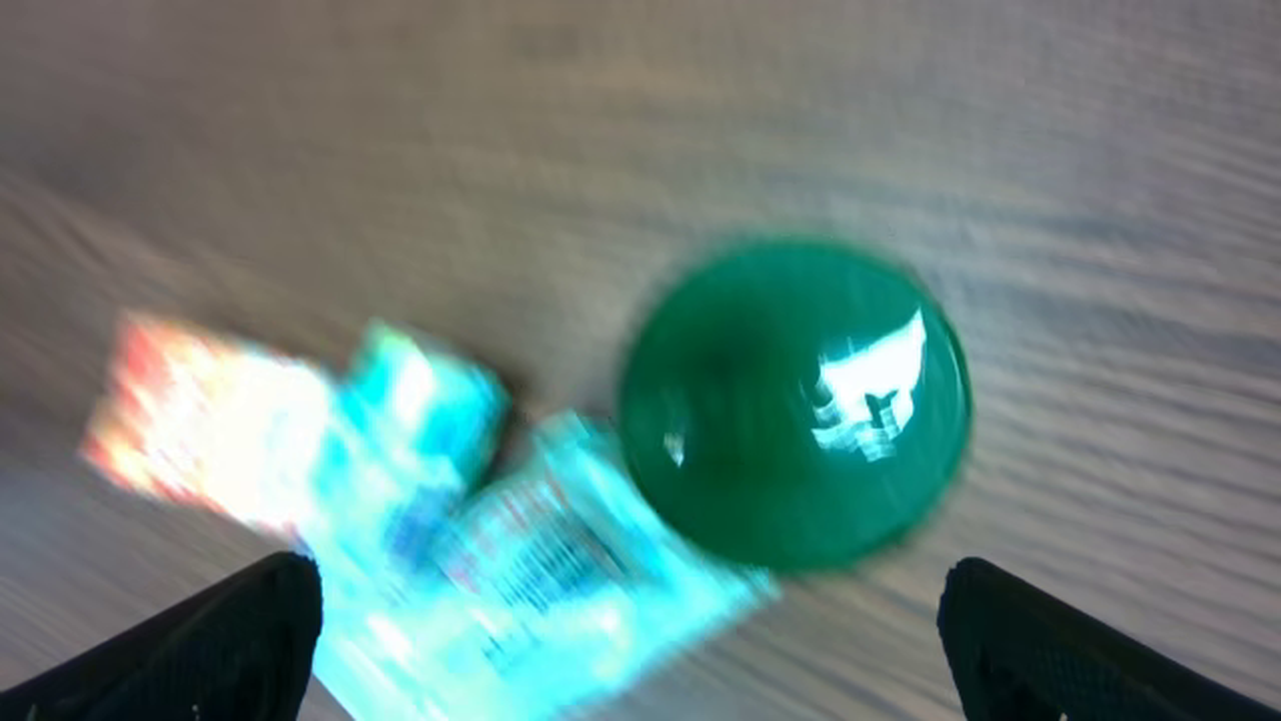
Not the length, the width: how wide is the green lid @ (793, 403)? Round it. Reply in plain English.
About 6 centimeters.
Give me the range from the camera to the green lid @ (793, 403). Round it. Reply in plain English.
That's 12 centimeters.
